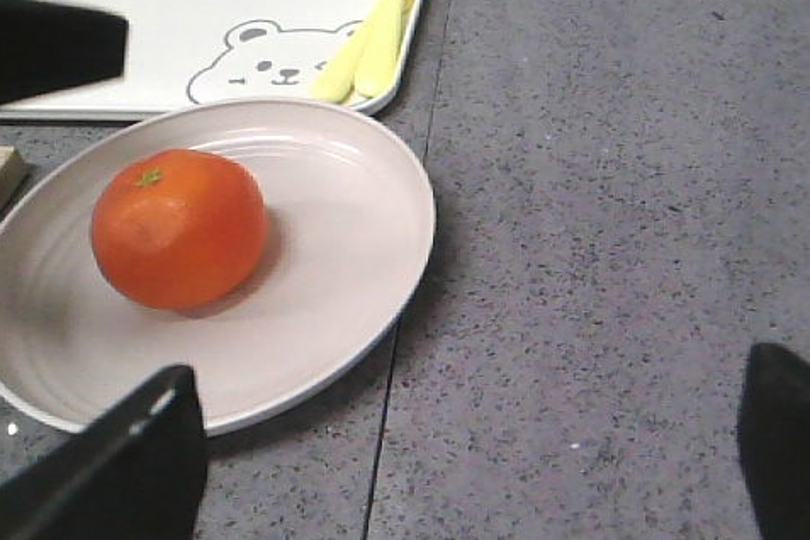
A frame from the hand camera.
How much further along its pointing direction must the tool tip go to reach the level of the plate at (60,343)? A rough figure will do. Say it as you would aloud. Twenty-two centimetres
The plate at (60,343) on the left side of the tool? Yep
